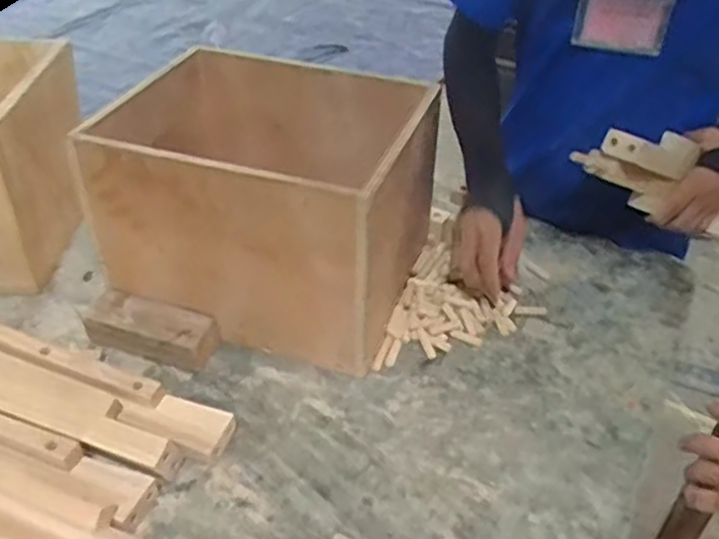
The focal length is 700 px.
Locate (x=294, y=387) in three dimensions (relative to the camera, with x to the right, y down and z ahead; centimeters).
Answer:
(-7.0, 12.8, 75.6)

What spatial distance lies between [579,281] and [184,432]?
0.524 m

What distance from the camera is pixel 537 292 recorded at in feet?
2.910

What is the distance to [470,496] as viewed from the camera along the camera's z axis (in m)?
0.657

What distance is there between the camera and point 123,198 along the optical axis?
72.7 cm

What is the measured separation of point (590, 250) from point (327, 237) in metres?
0.469

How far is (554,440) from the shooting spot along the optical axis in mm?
705

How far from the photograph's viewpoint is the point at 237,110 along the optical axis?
0.898m

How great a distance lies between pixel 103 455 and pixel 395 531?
0.904 feet

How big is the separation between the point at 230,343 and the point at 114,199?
203 mm

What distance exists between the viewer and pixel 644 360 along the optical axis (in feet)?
2.632

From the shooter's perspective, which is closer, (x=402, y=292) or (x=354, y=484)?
(x=354, y=484)

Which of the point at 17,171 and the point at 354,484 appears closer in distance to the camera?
the point at 354,484

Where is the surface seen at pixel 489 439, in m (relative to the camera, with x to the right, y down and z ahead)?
(0.132, 0.172, 0.704)

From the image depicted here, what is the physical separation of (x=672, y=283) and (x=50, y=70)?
82.7cm

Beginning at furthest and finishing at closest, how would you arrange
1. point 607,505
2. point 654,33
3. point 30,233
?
point 30,233
point 654,33
point 607,505

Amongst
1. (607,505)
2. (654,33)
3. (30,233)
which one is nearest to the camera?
(607,505)

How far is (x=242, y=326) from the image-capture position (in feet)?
2.565

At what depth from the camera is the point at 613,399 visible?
29.80 inches

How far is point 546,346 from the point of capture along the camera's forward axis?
811 millimetres

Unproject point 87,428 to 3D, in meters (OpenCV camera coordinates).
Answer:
(-0.253, 0.149, 0.656)

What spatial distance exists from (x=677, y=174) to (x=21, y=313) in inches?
31.81

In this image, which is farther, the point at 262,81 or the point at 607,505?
the point at 262,81
